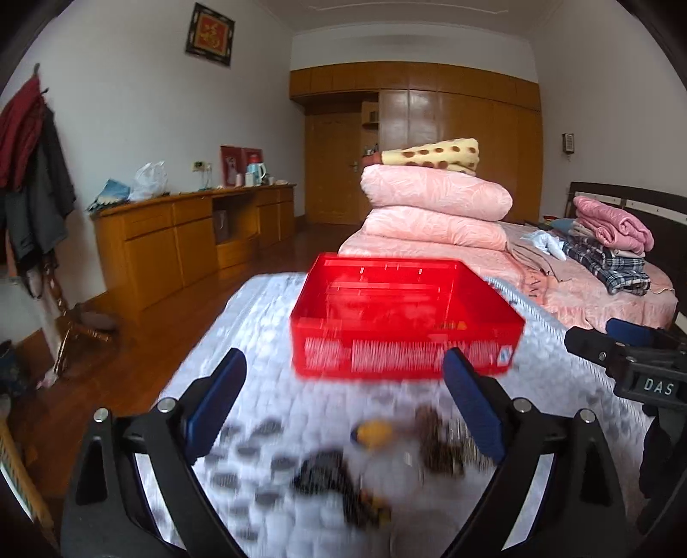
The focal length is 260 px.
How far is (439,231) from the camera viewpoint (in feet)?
3.344

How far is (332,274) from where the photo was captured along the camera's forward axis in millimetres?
448

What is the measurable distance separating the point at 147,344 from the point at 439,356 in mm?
1369

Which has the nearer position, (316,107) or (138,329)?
(138,329)

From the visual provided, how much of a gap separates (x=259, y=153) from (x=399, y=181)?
2.521 meters

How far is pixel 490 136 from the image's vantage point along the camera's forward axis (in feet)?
8.853

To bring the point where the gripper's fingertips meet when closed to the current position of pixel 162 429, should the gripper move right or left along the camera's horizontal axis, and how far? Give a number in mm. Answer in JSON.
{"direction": "left", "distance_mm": 51}

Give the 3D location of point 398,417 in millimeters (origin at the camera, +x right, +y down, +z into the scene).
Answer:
(46, 119, 208)

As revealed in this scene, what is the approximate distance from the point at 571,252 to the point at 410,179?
0.927 meters

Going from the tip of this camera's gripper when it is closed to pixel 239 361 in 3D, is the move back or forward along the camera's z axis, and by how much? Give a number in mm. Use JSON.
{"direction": "back", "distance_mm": 32}

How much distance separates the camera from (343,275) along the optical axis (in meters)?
0.448

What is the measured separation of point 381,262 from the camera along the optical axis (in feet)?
1.444

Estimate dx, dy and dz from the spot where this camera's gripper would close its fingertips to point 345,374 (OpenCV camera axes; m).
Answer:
(0.001, 0.055, 0.118)

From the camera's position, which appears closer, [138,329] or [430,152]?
[430,152]

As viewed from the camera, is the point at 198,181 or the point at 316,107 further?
the point at 316,107

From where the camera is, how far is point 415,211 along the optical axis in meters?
1.035

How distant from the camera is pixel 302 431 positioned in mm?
192

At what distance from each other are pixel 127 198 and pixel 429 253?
1.710 m

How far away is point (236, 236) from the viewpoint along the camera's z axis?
2120 millimetres

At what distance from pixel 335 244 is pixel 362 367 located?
269.4 centimetres

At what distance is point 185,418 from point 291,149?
4133 mm

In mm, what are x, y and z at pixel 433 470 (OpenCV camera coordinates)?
(65, 140, 151)

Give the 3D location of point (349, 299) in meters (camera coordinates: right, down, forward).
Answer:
(0.006, 0.029, 0.435)

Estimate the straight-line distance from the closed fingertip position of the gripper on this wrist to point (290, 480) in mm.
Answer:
114

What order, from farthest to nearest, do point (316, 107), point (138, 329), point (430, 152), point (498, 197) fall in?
point (316, 107) > point (138, 329) > point (430, 152) > point (498, 197)

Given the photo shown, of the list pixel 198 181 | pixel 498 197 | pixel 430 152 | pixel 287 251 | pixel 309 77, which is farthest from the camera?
pixel 309 77

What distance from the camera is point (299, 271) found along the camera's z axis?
6.725 ft
